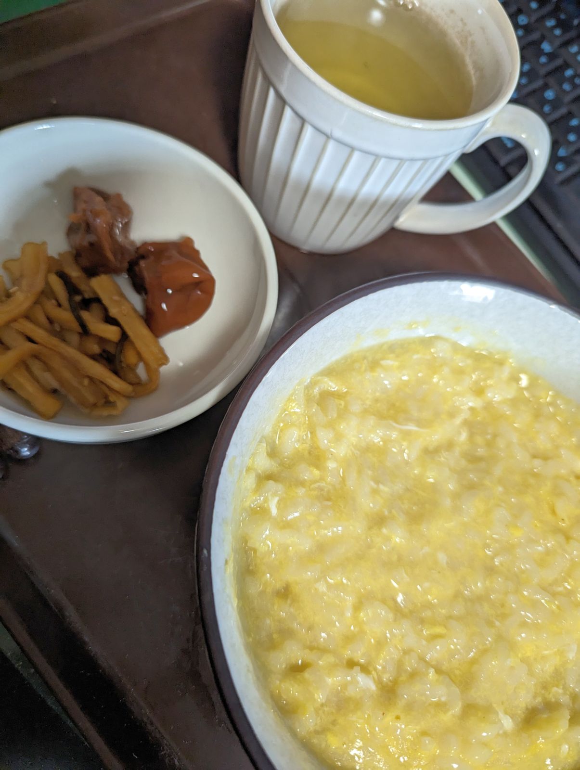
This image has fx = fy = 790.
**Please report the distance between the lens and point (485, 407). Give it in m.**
about 0.265 metres

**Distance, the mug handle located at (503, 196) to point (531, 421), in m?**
about 0.076 metres

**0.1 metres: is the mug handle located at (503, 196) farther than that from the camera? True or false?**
true

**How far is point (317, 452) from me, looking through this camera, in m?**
about 0.246 metres

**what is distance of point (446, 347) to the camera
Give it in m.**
about 0.264 metres

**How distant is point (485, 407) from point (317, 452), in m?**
about 0.062 metres

